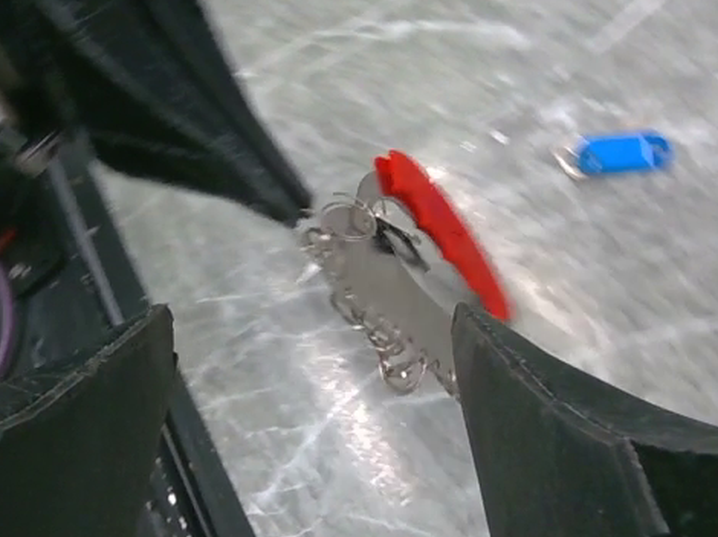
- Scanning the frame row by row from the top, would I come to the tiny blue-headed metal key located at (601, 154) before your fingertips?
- yes
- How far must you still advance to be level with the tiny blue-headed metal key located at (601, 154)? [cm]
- 17.0 cm
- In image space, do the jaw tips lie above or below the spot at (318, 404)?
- above
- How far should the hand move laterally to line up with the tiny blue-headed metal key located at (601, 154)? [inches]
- 6.0 in right
